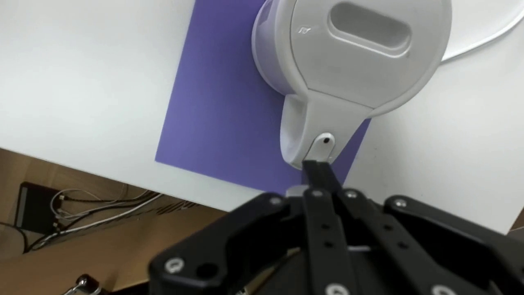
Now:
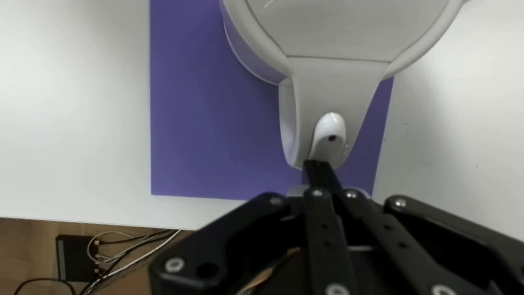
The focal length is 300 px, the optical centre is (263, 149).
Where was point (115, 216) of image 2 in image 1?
[119, 173]
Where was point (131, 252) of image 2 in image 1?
[95, 213]
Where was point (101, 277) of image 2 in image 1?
[58, 232]
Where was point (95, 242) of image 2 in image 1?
[60, 197]
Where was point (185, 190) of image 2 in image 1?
[185, 164]
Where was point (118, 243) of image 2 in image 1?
[84, 202]
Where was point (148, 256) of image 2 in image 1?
[112, 220]
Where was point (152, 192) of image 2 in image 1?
[155, 159]
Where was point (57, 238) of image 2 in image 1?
[22, 185]
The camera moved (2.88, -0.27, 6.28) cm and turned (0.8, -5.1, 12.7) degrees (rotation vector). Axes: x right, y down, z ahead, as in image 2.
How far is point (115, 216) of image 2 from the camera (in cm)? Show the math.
In image 1: (119, 173)
Lens distortion: small
With the camera's turn undone = (119, 173) rotated by (-0.8, 5.1, -12.7) degrees = (159, 203)
Disparity in x = 159 − 115 = 44 px
Pixels from centre = 159 − 263 = -104 px
Depth = (focal length × move right − pixels from centre × move ahead) ÷ disparity = (300 × 2.88 − (-104) × 6.28) ÷ 44 = (864 − (-653.12)) ÷ 44 = 1517.12 ÷ 44 = 34.5 cm
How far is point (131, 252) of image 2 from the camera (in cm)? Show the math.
In image 1: (95, 213)
Lens distortion: small
With the camera's turn undone = (95, 213) rotated by (-0.8, 5.1, -12.7) degrees = (145, 246)
Disparity in x = 145 − 131 = 14 px
Pixels from centre = 145 − 263 = -118 px
Depth = (focal length × move right − pixels from centre × move ahead) ÷ disparity = (300 × 2.88 − (-118) × 6.28) ÷ 14 = (864 − (-741.04)) ÷ 14 = 1605.04 ÷ 14 = 114.6 cm
